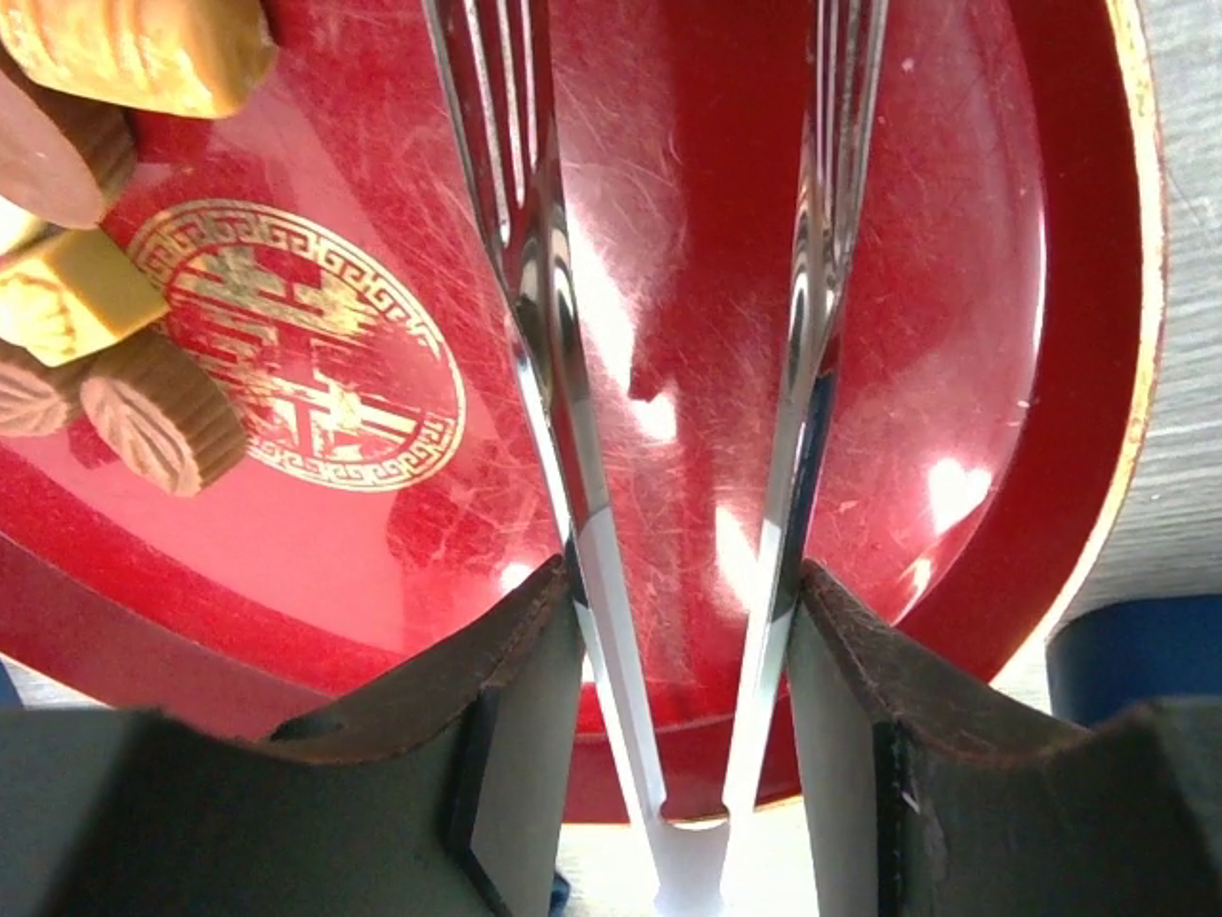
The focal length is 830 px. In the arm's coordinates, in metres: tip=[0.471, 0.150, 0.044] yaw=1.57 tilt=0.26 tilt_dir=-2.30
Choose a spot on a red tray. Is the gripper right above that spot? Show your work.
Red tray: at (228, 602)
Going straight down, the gripper lands at: (708, 473)
Gap right in the image: about -0.141 m
Gap up in the image: about -0.074 m
Image right, in the arm's axes = (cos(yaw), sin(yaw)) = (cos(1.57), sin(1.57)) = (0.001, 1.000)
Image up, in the arm's axes = (-sin(yaw), cos(yaw)) = (-1.000, 0.001)
Move = gap right * image right + gap up * image up = -0.141 * (0.001, 1.000) + (-0.074) * (-1.000, 0.001) = (0.074, -0.141) m
Target = tip + move = (0.471, 0.150) + (0.074, -0.141) = (0.545, 0.009) m
Length of the move = sqrt(0.074^2 + (-0.141)^2) = 0.159 m
Lined up (within 0.02 m)? 0.159 >= 0.02, so no
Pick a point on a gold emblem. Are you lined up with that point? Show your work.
Gold emblem: at (294, 319)
Going straight down, the gripper lands at: (708, 473)
Gap right in the image: about -0.080 m
Gap up in the image: about 0.030 m
Image right, in the arm's axes = (cos(yaw), sin(yaw)) = (cos(1.57), sin(1.57)) = (0.001, 1.000)
Image up, in the arm's axes = (-sin(yaw), cos(yaw)) = (-1.000, 0.001)
Move = gap right * image right + gap up * image up = -0.080 * (0.001, 1.000) + 0.030 * (-1.000, 0.001) = (-0.030, -0.080) m
Target = tip + move = (0.471, 0.150) + (-0.030, -0.080) = (0.441, 0.070) m
Length of the move = sqrt((-0.030)^2 + (-0.080)^2) = 0.085 m
Lined up (within 0.02 m)? 0.085 >= 0.02, so no
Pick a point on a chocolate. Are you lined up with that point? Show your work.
Chocolate: at (165, 419)
Going straight down, the gripper lands at: (708, 473)
Gap right in the image: about -0.107 m
Gap up in the image: about 0.011 m
Image right, in the arm's axes = (cos(yaw), sin(yaw)) = (cos(1.57), sin(1.57)) = (0.001, 1.000)
Image up, in the arm's axes = (-sin(yaw), cos(yaw)) = (-1.000, 0.001)
Move = gap right * image right + gap up * image up = -0.107 * (0.001, 1.000) + 0.011 * (-1.000, 0.001) = (-0.011, -0.107) m
Target = tip + move = (0.471, 0.150) + (-0.011, -0.107) = (0.460, 0.043) m
Length of the move = sqrt((-0.011)^2 + (-0.107)^2) = 0.108 m
Lined up (within 0.02 m)? 0.108 >= 0.02, so no
